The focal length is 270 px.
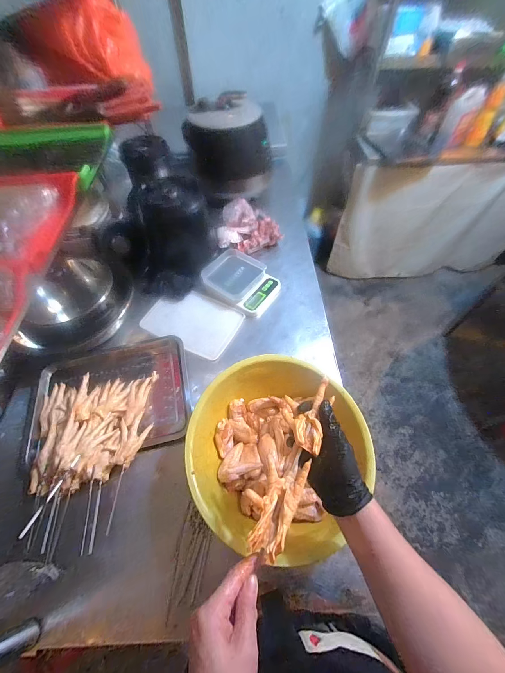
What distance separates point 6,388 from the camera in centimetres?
64.1

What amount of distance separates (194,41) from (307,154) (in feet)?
2.499

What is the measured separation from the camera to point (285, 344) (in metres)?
0.708

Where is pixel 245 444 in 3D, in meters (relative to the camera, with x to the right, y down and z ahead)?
(-0.014, 0.221, 0.557)

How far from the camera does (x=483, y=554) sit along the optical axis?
109.9cm

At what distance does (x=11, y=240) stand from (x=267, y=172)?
0.865 m

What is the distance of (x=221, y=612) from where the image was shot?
25.9 centimetres

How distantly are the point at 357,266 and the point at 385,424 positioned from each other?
0.975 meters

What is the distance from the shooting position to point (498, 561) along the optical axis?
1090mm

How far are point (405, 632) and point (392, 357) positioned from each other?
1.450 m

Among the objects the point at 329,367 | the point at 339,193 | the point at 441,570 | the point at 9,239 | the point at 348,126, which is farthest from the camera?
the point at 339,193

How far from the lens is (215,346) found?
0.701 meters

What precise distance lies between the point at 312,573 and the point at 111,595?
0.344 metres

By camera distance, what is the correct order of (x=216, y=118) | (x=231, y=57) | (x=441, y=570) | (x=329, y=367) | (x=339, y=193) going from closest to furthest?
(x=329, y=367) → (x=216, y=118) → (x=441, y=570) → (x=231, y=57) → (x=339, y=193)

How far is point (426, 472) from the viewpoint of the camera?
126.1cm

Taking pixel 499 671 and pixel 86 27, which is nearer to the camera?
pixel 499 671

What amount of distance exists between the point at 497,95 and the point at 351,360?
51.79 inches

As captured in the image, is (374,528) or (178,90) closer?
(374,528)

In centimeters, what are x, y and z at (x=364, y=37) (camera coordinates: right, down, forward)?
(51.6, -138.4, 126.5)

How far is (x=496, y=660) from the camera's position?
0.262 meters

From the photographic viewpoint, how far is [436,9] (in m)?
1.102

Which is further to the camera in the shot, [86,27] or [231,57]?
[231,57]

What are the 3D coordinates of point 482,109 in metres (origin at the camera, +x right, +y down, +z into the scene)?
(1.021, -1.009, 1.214)
